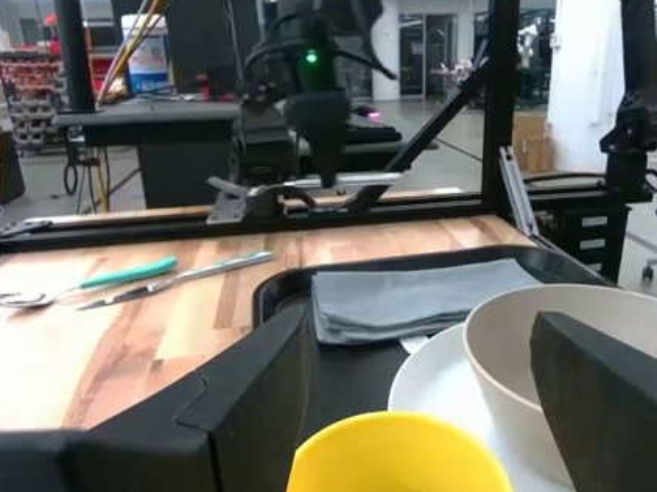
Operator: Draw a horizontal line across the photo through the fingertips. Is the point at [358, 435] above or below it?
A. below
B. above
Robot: A
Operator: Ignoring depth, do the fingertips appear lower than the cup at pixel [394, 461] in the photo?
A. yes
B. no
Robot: B
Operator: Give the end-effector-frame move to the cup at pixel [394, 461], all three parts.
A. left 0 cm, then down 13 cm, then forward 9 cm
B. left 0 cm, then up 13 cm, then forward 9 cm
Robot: A
